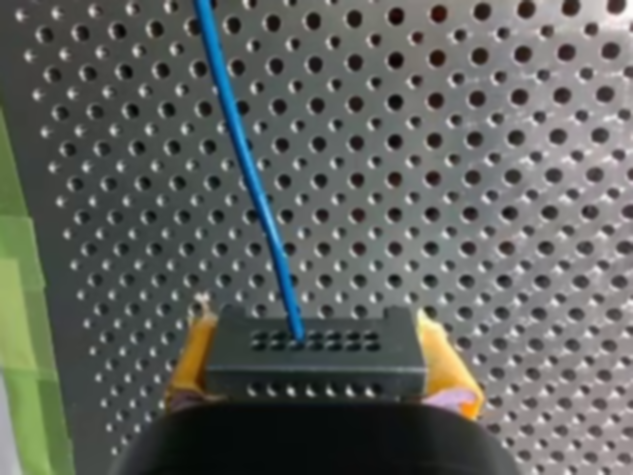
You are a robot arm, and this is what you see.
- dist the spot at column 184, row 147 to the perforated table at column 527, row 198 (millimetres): 185
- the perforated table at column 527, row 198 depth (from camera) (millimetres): 317
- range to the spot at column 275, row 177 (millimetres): 325
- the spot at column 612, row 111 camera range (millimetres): 296
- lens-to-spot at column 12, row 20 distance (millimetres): 310
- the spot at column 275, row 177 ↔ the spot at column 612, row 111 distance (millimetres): 171
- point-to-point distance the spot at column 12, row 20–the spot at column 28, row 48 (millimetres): 15
